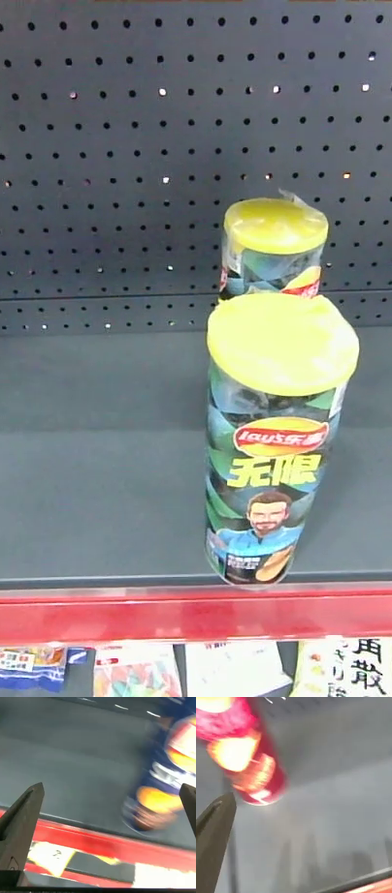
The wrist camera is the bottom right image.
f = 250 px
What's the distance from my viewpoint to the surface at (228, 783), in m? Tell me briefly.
The surface at (228, 783) lies at roughly 0.351 metres from the camera.
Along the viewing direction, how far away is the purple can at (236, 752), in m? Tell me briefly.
Seen from the camera, the purple can at (236, 752) lies at a depth of 0.256 metres.
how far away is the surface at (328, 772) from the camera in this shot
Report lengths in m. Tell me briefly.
From the lens, the surface at (328, 772) is about 0.321 metres away.
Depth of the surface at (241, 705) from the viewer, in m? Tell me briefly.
Measured from the camera, the surface at (241, 705) is 0.227 metres away.
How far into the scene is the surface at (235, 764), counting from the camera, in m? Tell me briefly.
The distance from the camera to the surface at (235, 764) is 0.266 metres.
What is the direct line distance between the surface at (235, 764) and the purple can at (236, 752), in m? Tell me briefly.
From the surface at (235, 764) to the purple can at (236, 752) it is 0.015 metres.
